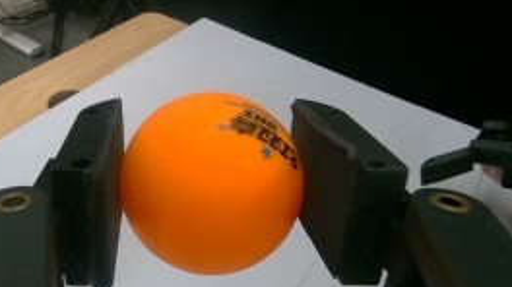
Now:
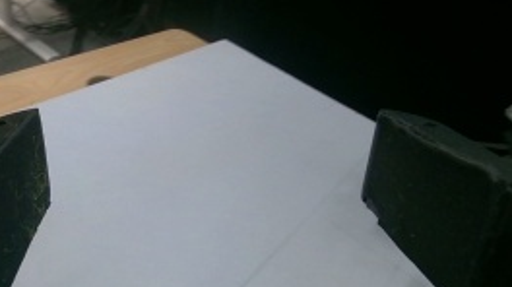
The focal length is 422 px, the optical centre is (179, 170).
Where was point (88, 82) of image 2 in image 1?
[49, 103]
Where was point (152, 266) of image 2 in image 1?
out of view
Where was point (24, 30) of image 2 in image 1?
[0, 23]
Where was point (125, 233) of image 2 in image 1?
out of view
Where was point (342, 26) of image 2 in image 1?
out of view
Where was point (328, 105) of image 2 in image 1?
[334, 81]
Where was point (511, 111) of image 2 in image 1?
out of view
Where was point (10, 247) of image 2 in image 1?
on the gripper
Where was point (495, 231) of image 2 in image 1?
on the gripper
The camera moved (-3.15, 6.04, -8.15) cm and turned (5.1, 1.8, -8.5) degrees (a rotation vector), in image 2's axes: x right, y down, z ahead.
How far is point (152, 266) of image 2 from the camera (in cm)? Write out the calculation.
Match in image 1: out of view, so can't triangulate
Depth ≈ 34.1 cm
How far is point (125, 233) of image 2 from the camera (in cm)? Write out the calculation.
Match in image 1: out of view, so can't triangulate
Depth ≈ 36.0 cm
